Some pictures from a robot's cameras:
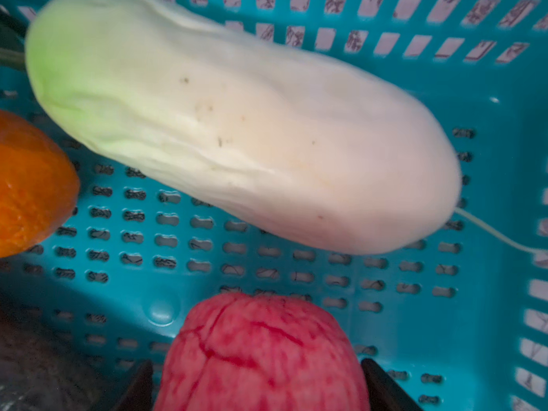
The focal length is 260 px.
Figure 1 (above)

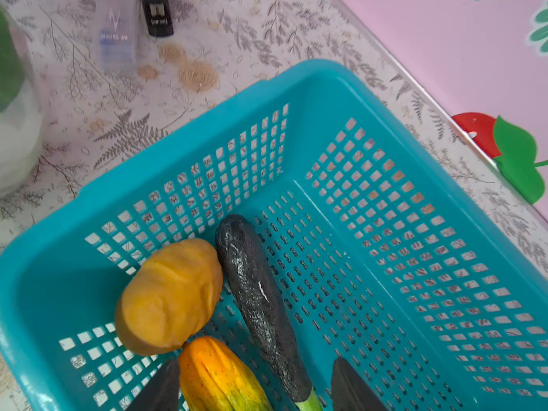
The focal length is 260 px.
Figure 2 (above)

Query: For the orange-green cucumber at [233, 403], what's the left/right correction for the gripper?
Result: Left 13 mm.
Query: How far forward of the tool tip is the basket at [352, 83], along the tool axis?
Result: 160 mm.
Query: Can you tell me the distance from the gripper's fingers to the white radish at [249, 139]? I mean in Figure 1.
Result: 76 mm.
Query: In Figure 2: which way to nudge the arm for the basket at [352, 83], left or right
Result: Right.
